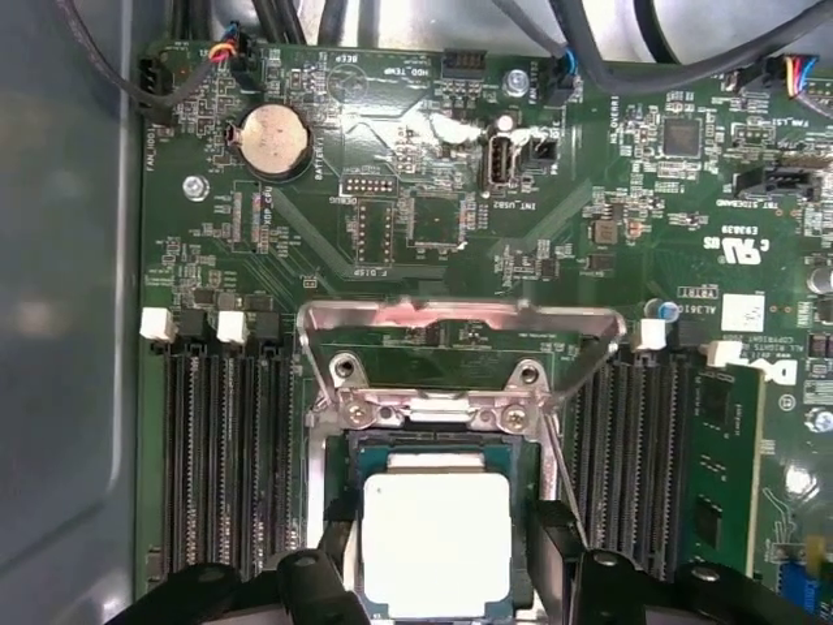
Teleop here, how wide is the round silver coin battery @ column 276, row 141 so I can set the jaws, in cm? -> 2.1 centimeters
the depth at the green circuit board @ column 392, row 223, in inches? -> 6.2 inches
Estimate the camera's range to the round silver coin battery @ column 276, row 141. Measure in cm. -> 15.0 centimeters
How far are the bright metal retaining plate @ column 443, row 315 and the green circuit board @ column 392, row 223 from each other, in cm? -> 3.2 centimeters
